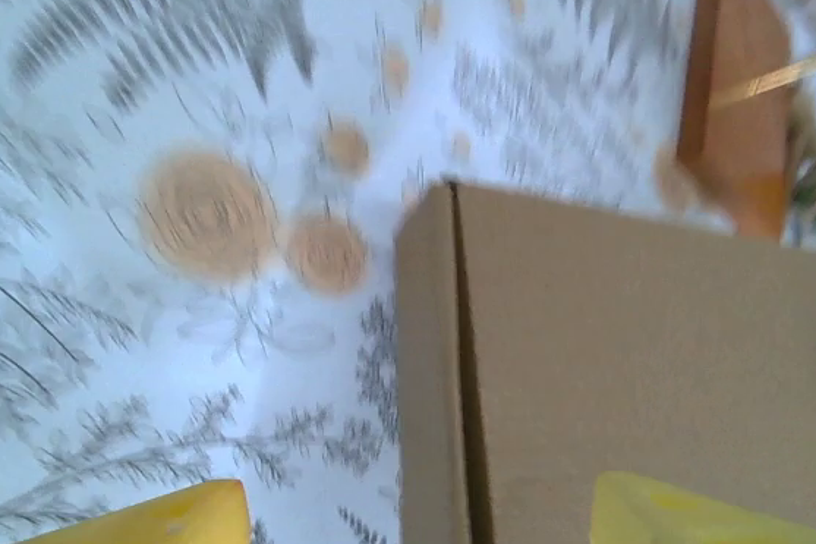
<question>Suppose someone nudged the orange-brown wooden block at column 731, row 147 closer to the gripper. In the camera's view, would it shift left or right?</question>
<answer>Left</answer>
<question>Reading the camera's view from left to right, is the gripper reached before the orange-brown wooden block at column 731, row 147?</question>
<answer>Yes</answer>
